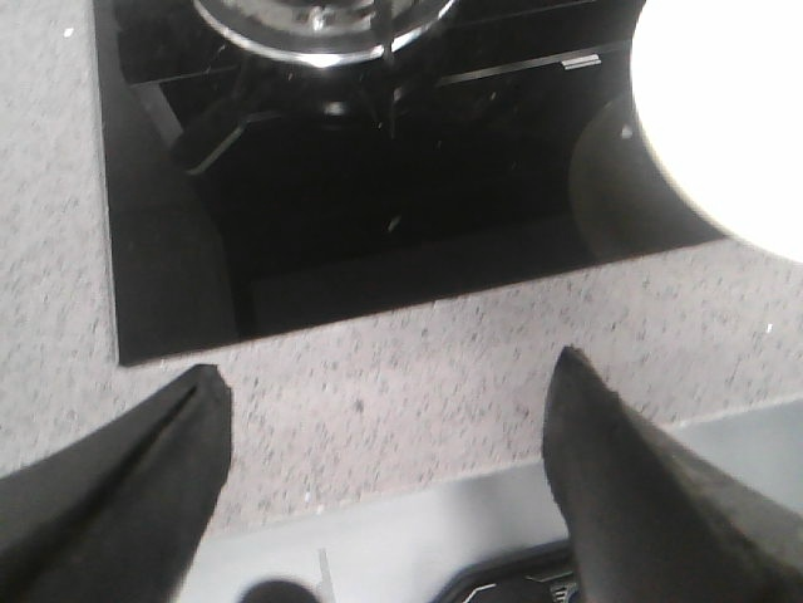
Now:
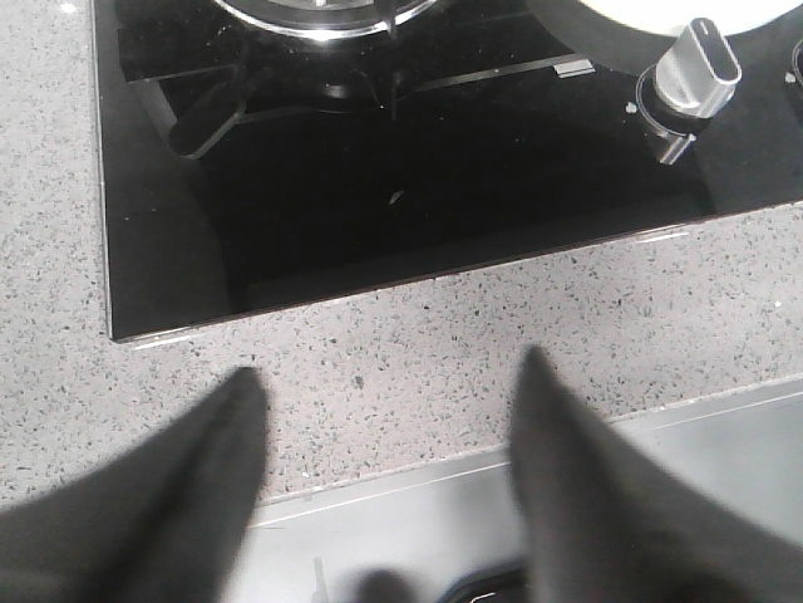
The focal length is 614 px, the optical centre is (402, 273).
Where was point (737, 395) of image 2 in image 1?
[727, 417]
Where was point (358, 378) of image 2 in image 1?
[358, 402]
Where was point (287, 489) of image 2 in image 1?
[291, 509]
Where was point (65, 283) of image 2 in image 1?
[73, 307]
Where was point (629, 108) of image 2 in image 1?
[624, 133]
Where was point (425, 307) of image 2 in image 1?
[424, 330]
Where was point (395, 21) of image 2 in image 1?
[392, 48]
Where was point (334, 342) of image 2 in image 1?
[335, 366]
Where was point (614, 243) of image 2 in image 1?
[609, 266]
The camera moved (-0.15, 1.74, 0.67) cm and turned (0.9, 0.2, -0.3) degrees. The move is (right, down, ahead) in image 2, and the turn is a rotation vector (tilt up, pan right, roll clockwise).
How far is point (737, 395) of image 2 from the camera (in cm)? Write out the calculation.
Match in image 1: (727, 417)
Lens distortion: small
Corrected for the turn = (727, 417) rotated by (-0.9, -0.2, 0.3) degrees = (725, 429)
Shift in y = 429 - 395 = 34 px
Pixels from centre = 429 - 273 = 156 px
Depth = (focal length * move down - pixels from centre * move ahead) / shift = (614 * 1.74 - 156 * 0.67) / 34 = (1068.36 - 104.52) / 34 = 963.84 / 34 = 28.3 cm
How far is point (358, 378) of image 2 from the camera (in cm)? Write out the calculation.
Match in image 1: (358, 402)
Lens distortion: small
Corrected for the turn = (358, 402) rotated by (-0.9, -0.2, 0.3) degrees = (355, 412)
Shift in y = 412 - 378 = 34 px
Pixels from centre = 412 - 273 = 139 px
Depth = (focal length * move down - pixels from centre * move ahead) / shift = (614 * 1.74 - 139 * 0.67) / 34 = (1068.36 - 93.13) / 34 = 975.23 / 34 = 28.7 cm
